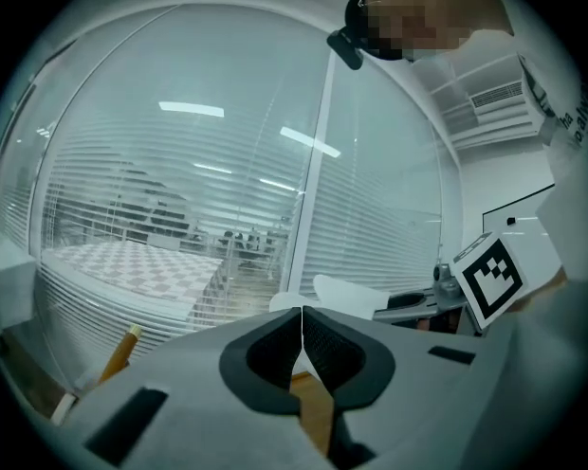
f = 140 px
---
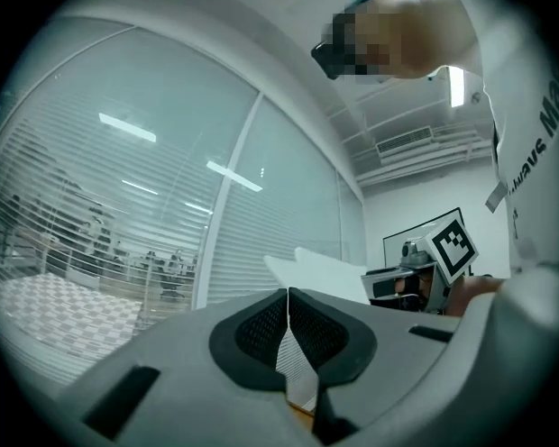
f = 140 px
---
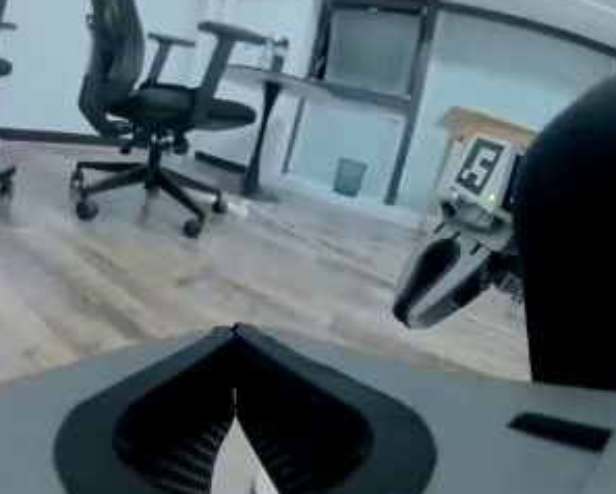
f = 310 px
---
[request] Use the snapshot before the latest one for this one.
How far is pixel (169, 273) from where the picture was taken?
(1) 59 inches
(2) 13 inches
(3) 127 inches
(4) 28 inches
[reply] 2
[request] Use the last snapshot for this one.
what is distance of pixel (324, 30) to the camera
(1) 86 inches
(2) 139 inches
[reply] 1
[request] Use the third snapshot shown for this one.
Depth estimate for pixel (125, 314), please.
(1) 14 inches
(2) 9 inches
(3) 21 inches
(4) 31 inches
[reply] 3
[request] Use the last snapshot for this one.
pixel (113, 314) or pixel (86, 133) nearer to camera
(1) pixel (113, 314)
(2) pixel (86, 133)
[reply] 1
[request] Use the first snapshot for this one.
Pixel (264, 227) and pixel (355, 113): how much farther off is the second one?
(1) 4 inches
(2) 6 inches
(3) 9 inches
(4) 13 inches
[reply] 1
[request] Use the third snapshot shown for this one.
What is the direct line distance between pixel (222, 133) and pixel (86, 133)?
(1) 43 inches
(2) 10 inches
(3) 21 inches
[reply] 1
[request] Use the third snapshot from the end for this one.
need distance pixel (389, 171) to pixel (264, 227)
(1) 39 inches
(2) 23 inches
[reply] 2
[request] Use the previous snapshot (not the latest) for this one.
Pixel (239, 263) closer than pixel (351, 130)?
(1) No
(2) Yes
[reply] 2
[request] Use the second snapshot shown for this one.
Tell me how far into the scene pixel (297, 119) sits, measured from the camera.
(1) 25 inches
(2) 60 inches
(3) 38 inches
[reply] 3
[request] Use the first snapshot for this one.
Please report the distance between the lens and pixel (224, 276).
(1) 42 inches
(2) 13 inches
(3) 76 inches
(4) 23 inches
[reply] 2
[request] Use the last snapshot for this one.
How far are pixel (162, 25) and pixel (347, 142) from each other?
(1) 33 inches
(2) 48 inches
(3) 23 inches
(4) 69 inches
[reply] 4
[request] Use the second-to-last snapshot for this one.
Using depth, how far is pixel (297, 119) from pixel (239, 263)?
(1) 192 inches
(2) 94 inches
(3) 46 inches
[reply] 3
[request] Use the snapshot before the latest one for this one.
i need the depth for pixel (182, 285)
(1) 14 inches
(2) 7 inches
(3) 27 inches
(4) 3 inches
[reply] 1
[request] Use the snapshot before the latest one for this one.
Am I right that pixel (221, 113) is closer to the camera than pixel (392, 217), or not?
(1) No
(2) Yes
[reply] 2
